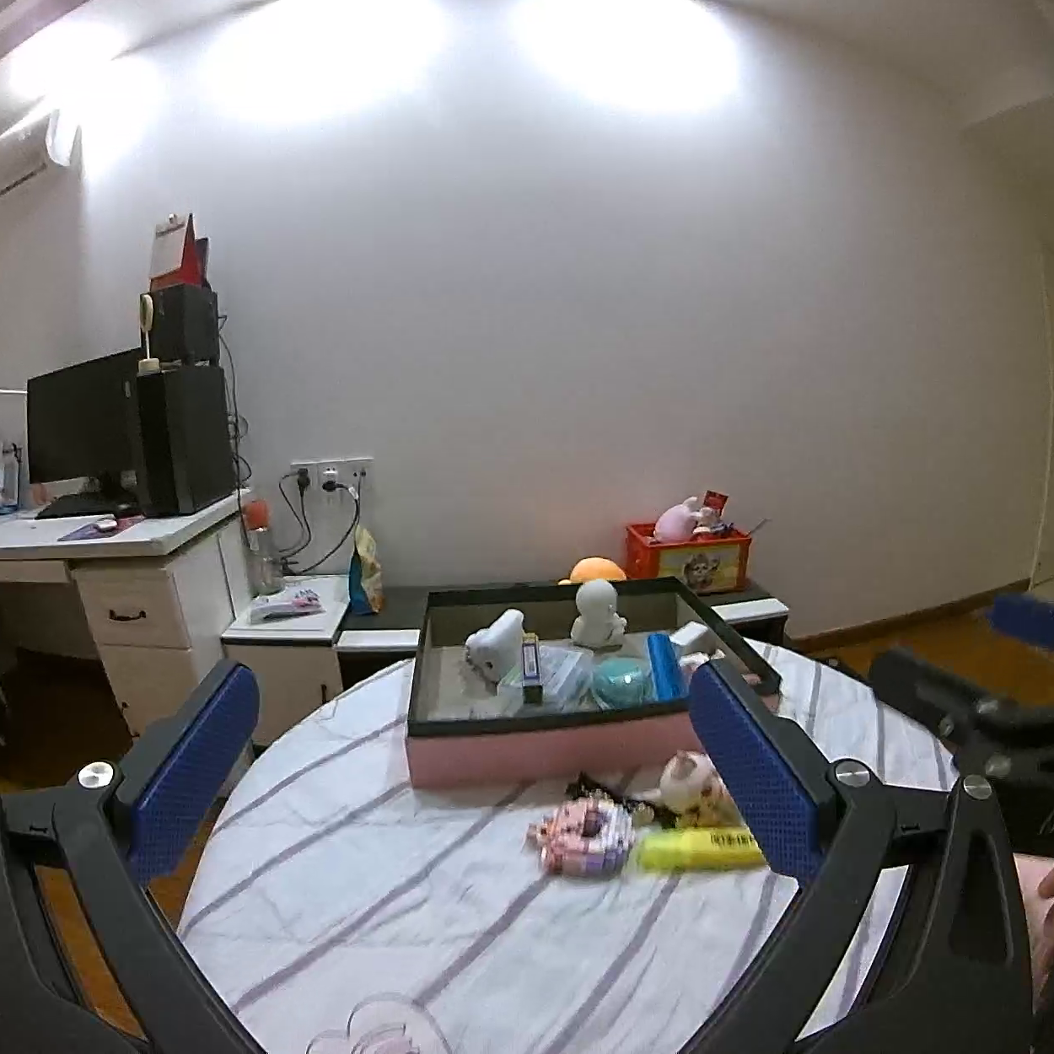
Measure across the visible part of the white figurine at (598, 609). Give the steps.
Real span ≈ 7.1 cm
Edge pixels: (598, 579), (598, 648)
Apparent span = 648 - 579 = 69 px
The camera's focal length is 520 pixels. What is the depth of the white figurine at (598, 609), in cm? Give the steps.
Depth = focal length × real span / apparent span = 520 × 7.1 / 69 = 53.5 cm
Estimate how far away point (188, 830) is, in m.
0.070
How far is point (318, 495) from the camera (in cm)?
146.6
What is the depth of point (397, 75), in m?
1.186
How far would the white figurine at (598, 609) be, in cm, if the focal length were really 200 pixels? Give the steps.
Depth = focal length × real span / apparent span = 200 × 7.1 / 69 = 20.6 cm
